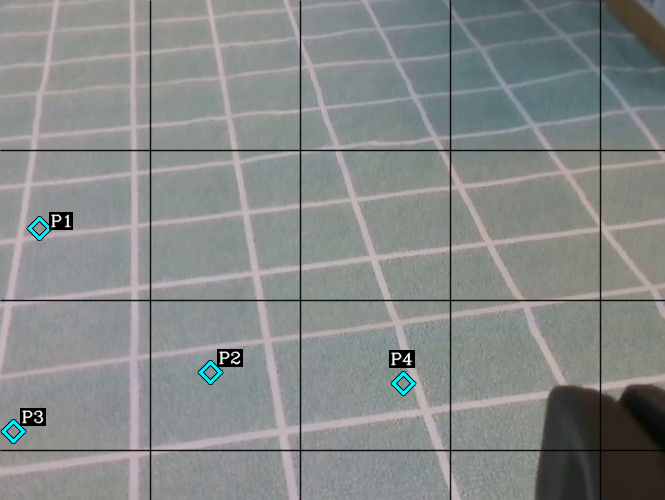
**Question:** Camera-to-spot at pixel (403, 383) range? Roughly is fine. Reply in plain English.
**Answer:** It's about 27 cm away.

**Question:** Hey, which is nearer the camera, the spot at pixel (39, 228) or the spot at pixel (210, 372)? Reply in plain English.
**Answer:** the spot at pixel (210, 372)

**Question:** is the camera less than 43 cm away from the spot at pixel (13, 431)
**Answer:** yep

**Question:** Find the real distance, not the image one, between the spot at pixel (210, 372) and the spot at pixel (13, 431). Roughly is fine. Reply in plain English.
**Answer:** My estimate is 7 cm.

